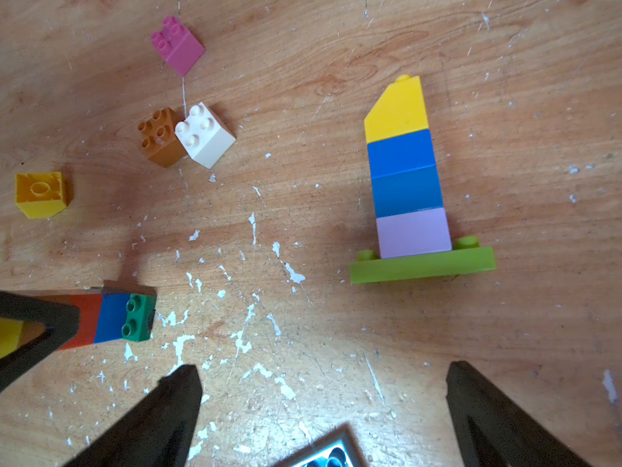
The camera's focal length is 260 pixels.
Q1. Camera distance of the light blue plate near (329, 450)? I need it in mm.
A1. Roughly 142mm from the viewpoint.

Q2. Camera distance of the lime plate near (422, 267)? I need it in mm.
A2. Roughly 119mm from the viewpoint.

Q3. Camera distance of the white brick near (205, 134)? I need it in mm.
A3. Roughly 197mm from the viewpoint.

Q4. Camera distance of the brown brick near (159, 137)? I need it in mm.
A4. Roughly 209mm from the viewpoint.

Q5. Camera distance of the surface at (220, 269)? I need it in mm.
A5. Roughly 196mm from the viewpoint.

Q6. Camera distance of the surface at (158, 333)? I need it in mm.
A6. Roughly 206mm from the viewpoint.

